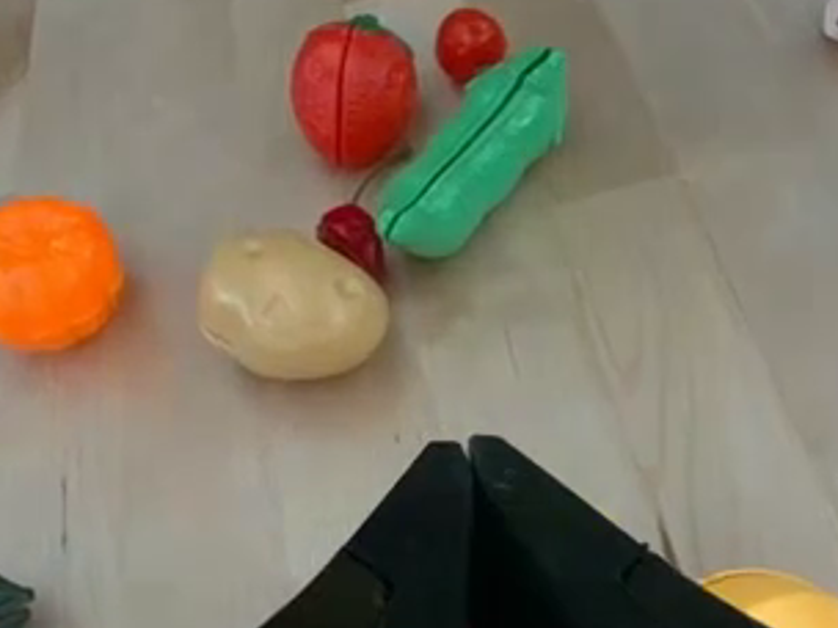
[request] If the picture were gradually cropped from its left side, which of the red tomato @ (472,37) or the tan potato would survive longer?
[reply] The red tomato.
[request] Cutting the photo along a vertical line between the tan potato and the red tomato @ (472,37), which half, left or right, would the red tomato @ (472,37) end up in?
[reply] Right.
